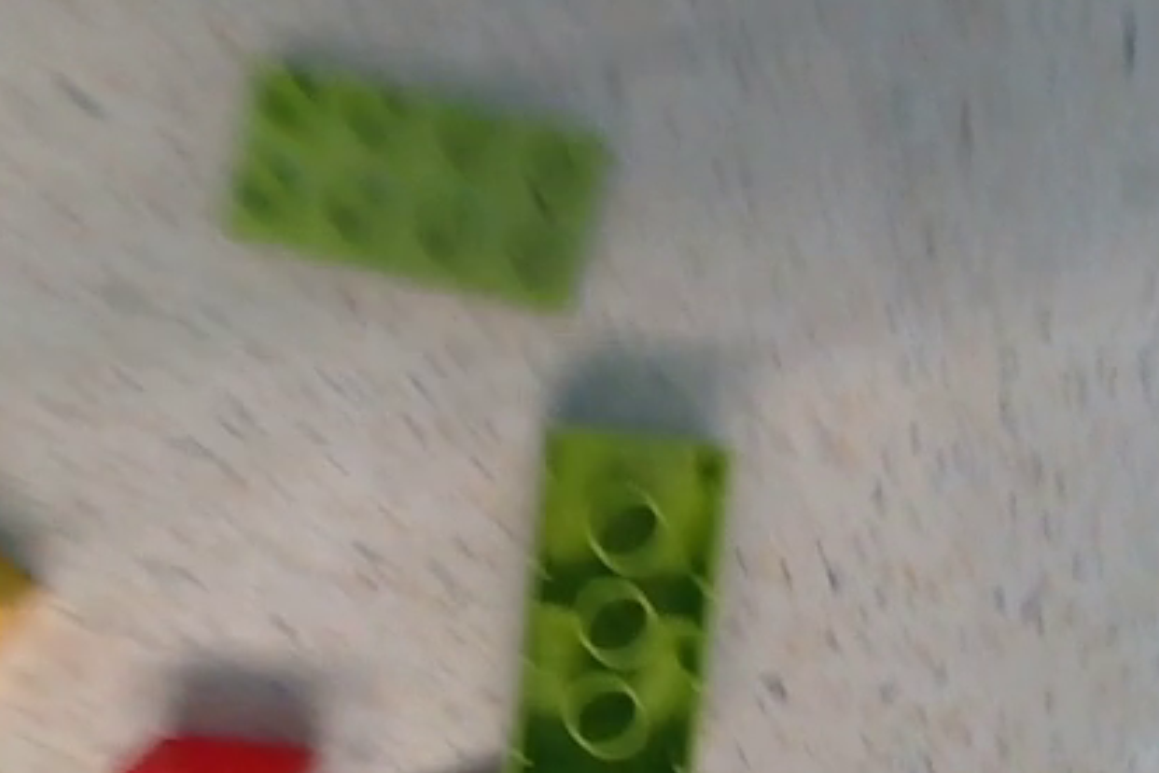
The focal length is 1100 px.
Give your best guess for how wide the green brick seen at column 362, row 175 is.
0.031 m
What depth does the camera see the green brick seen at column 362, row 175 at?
0.191 m
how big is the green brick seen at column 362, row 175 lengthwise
0.062 m
